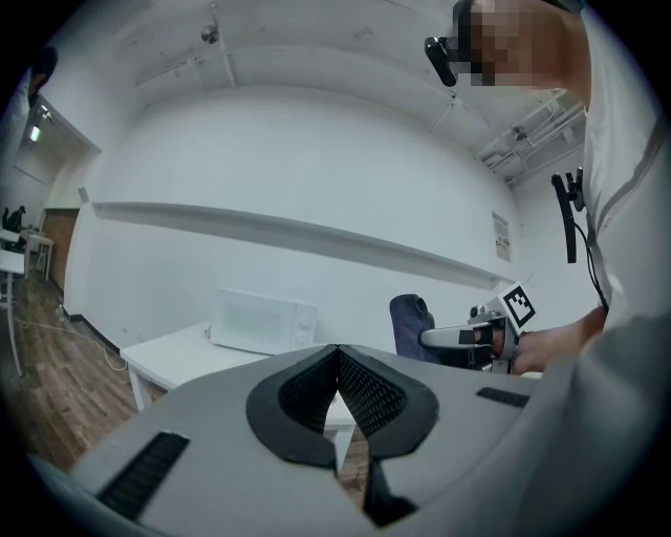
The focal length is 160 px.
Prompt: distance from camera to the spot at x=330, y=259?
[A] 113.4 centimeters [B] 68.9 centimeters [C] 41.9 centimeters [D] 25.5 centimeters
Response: A

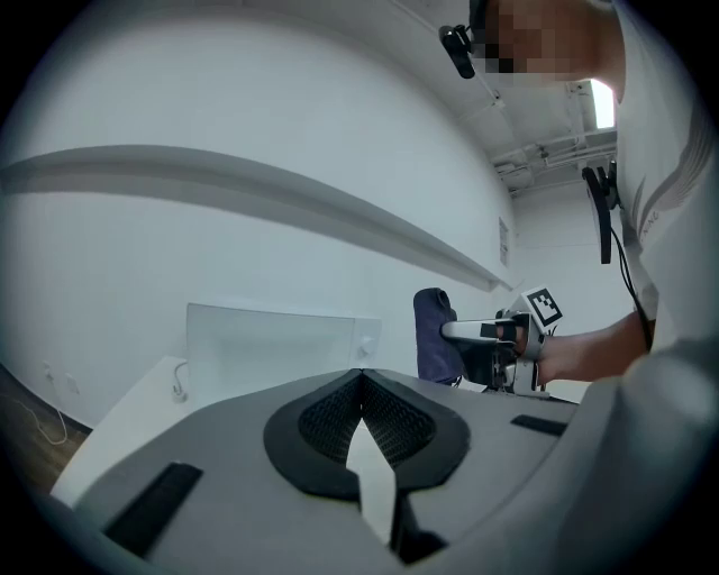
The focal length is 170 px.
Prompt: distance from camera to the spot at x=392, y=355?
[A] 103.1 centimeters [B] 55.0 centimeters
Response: A

